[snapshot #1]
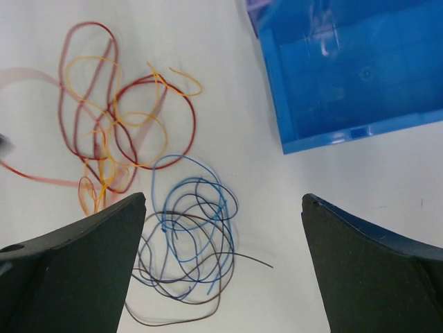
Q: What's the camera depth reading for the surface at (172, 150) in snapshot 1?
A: 39.1 cm
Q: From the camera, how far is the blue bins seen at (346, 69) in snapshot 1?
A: 32.6 cm
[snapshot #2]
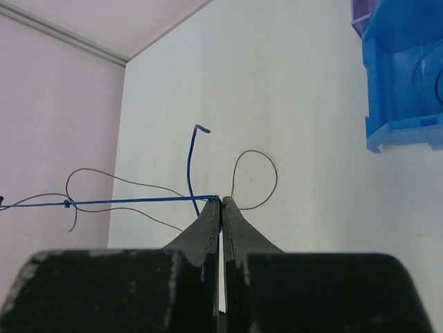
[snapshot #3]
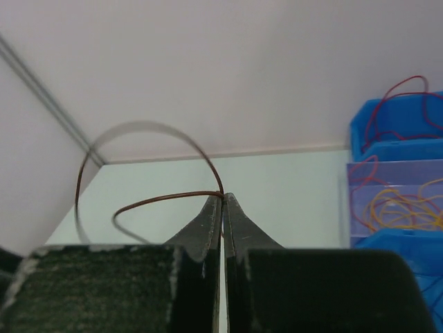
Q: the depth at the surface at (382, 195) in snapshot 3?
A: 53.1 cm
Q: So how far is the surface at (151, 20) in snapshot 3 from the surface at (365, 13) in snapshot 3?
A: 42.4 cm
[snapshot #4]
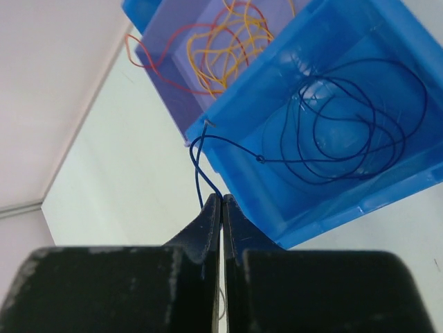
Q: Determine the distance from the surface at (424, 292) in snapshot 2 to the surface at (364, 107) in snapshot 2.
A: 24.1 cm
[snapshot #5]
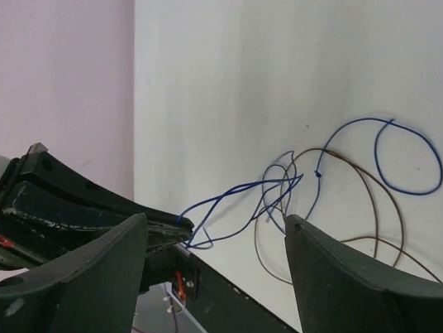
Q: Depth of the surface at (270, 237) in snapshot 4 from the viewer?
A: 32.4 cm
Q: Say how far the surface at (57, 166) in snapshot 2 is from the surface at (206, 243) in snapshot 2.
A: 89.8 cm
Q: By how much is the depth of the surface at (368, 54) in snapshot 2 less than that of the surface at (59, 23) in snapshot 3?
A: 30.5 cm
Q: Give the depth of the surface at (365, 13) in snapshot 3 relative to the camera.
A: 47.5 cm
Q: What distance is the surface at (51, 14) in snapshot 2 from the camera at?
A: 77.9 cm
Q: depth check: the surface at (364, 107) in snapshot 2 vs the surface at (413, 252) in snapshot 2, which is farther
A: the surface at (364, 107) in snapshot 2
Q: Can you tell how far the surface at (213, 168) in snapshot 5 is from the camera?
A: 53.1 cm
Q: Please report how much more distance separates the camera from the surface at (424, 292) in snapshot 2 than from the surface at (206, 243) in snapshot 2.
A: 22.5 cm
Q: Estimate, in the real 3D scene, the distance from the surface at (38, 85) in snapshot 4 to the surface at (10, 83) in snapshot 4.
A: 4.6 cm
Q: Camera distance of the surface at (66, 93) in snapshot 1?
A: 43.3 cm
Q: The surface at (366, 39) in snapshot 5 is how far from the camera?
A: 30.4 cm
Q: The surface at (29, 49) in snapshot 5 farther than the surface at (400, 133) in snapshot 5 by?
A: 44.6 cm
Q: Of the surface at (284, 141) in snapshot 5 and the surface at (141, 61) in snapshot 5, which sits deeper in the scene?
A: the surface at (141, 61) in snapshot 5
